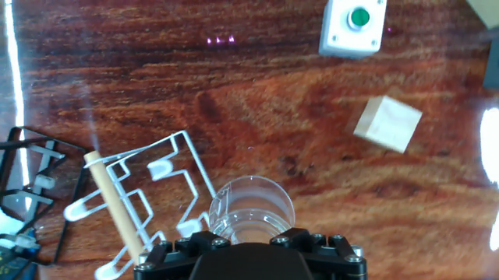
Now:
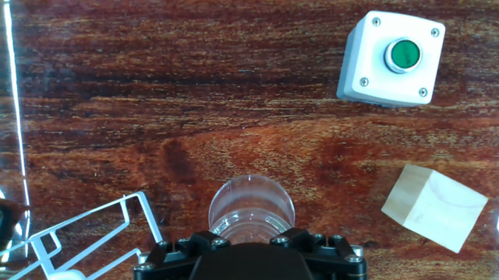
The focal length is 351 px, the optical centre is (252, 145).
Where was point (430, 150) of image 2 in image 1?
[386, 87]
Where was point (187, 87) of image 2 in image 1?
[212, 53]
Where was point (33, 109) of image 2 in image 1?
[101, 75]
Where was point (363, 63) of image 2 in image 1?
[333, 25]
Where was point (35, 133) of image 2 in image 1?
[104, 93]
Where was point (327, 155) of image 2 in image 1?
[314, 96]
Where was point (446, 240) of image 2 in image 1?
[395, 143]
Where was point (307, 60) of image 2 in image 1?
[297, 27]
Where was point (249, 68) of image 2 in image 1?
[255, 36]
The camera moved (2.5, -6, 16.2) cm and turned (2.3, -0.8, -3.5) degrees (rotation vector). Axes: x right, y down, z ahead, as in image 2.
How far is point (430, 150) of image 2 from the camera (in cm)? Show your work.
Match in image 1: (386, 87)
Lens distortion: small
Corrected for the turn = (386, 87) rotated by (-2.3, 0.8, 3.5) degrees = (394, 110)
Parallax in y = 110 - 150 = -40 px
Pixels from centre = 110 - 145 = -35 px
Depth = (focal length × move down - pixels from centre × move ahead) / parallax = (351 × (-6) - (-35) × 16.2) / (-40) = (-2106 - (-567)) / (-40) = -1539 / (-40) = 38.5 cm
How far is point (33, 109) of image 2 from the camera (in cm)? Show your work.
Match in image 1: (101, 75)
Lens distortion: small
Corrected for the turn = (101, 75) rotated by (-2.3, 0.8, 3.5) degrees = (112, 81)
Parallax in x = 112 - 33 = 79 px
Pixels from centre = 112 - 252 = -140 px
Depth = (focal length × move right - pixels from centre × move ahead) / parallax = (351 × 2.5 - (-140) × 16.2) / 79 = (877.5 - (-2268)) / 79 = 3145.5 / 79 = 39.8 cm
